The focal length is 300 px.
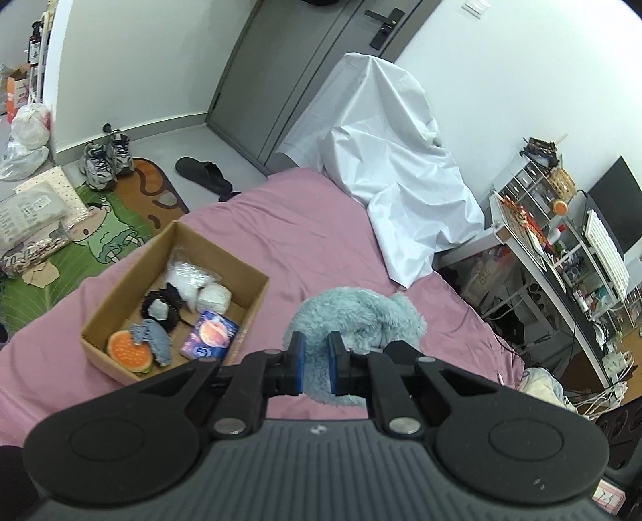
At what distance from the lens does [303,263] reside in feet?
1.77

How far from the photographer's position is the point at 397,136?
84.7cm

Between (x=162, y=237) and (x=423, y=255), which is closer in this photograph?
(x=162, y=237)

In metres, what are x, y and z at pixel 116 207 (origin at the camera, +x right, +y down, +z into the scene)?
(-0.728, -0.216, 0.889)

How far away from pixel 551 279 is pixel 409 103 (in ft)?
2.24

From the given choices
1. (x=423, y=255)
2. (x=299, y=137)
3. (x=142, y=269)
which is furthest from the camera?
(x=299, y=137)

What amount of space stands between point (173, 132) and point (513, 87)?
155.4cm

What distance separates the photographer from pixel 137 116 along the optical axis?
105.5 cm

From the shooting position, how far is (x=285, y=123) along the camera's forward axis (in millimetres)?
1277

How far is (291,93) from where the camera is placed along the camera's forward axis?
1.19 metres

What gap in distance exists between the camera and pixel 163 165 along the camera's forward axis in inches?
44.85

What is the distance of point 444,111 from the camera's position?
93.4 cm

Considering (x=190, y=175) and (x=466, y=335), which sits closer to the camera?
(x=466, y=335)

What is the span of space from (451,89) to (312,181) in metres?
0.69

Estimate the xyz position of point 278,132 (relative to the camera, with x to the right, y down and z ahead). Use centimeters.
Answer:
(-18.8, -64.5, 131.9)

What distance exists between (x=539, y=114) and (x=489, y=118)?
0.21 meters

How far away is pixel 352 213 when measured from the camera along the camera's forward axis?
27.91 inches

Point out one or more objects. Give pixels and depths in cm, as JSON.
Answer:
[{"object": "pink bed", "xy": [305, 241], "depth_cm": 57.9}, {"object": "cartoon floor mat", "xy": [100, 224], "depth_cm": 82.1}, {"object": "fluffy grey-blue plush toy", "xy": [361, 317], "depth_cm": 16.2}, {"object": "cardboard box", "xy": [100, 321], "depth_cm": 25.0}, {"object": "white sheet", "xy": [393, 160], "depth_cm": 83.9}, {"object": "burger-shaped soft toy", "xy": [129, 352], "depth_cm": 27.9}]
